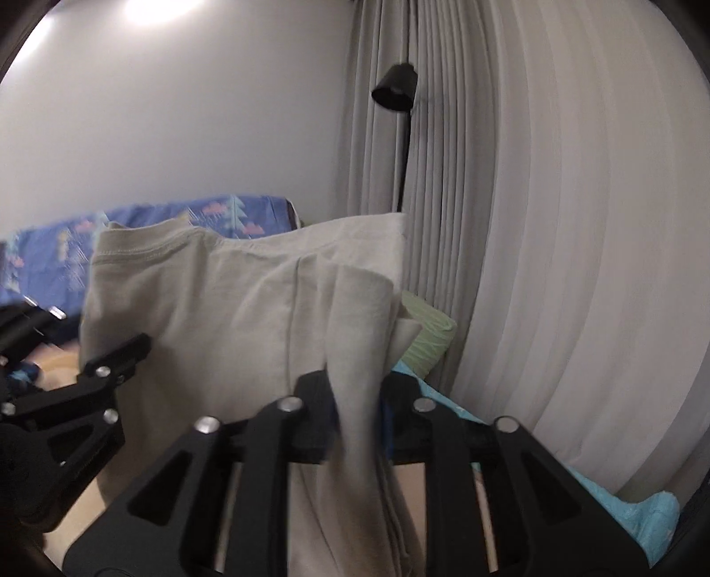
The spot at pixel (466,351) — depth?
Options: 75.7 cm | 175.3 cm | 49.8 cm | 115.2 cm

75.7 cm

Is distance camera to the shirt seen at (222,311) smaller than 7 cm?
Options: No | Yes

No

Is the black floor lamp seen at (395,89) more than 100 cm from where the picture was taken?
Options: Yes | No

No

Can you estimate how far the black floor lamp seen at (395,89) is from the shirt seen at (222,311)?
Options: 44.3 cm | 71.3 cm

71.3 cm

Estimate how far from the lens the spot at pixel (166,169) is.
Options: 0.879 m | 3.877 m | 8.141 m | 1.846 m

0.879 m

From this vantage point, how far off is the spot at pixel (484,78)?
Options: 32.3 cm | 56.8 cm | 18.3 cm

56.8 cm

